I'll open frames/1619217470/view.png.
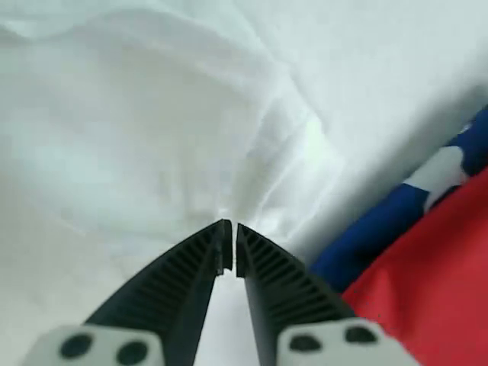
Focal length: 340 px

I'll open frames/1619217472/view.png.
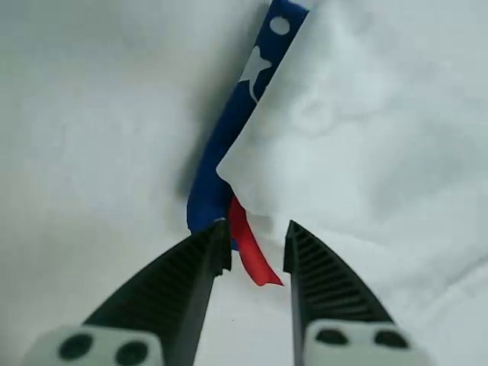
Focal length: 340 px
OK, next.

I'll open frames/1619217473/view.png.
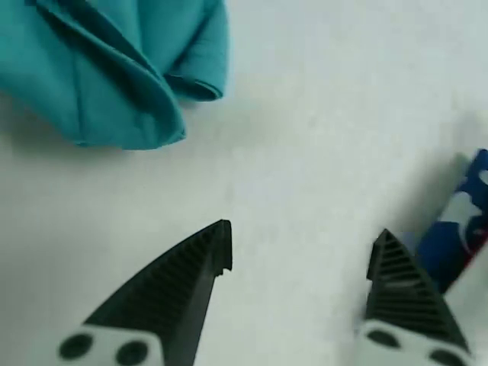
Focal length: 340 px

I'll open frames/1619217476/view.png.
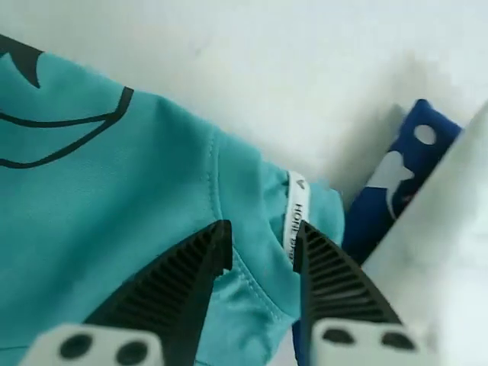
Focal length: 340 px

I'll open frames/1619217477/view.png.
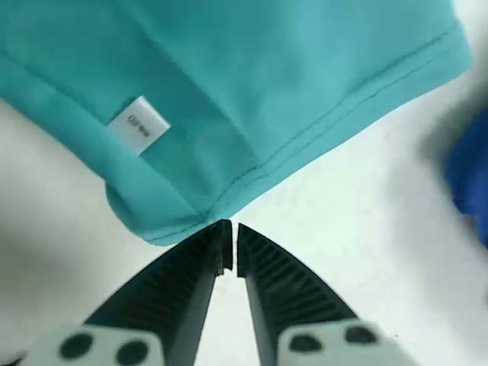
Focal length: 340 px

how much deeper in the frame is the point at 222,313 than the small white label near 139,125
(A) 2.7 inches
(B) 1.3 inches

(B)

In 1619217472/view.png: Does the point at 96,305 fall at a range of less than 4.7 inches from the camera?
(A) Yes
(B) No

(B)

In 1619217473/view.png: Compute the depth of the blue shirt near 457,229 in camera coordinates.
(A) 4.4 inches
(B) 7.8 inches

(B)

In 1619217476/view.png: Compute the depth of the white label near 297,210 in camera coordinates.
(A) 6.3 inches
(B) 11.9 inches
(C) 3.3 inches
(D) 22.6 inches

(A)

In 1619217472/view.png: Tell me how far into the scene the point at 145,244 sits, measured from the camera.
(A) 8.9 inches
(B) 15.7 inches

(A)

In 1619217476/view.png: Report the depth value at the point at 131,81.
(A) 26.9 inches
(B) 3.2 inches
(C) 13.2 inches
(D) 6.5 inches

(D)

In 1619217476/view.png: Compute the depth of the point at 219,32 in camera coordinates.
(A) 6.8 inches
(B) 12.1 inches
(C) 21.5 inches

(A)

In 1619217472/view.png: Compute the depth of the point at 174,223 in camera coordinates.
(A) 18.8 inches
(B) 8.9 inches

(B)

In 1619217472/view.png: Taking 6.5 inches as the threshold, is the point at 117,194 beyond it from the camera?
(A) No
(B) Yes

(B)

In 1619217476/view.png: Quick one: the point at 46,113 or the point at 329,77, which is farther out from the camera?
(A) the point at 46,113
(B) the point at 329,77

(B)

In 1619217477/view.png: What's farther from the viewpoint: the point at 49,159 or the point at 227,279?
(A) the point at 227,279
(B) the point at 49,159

(A)

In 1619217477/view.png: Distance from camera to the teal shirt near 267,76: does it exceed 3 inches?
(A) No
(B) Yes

(B)

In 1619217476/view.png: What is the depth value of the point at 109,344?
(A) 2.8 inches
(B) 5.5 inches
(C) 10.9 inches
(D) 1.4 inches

(A)

